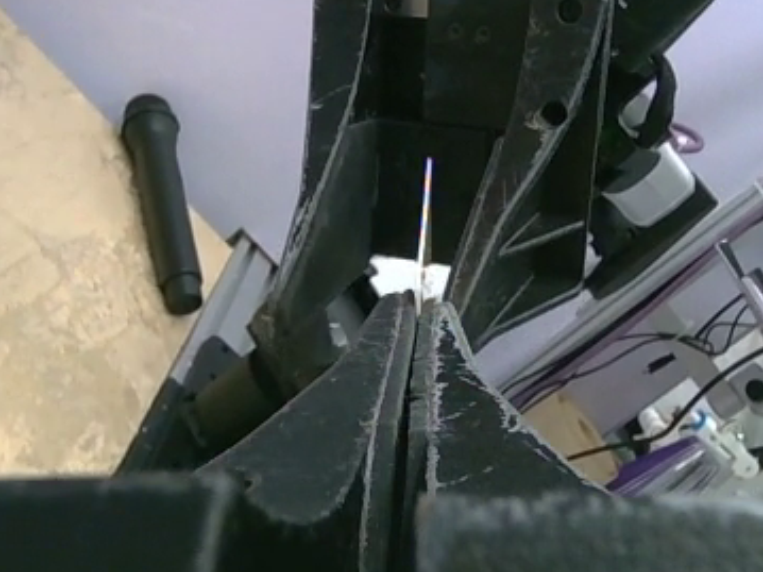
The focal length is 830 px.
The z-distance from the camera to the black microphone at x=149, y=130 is 715 mm.
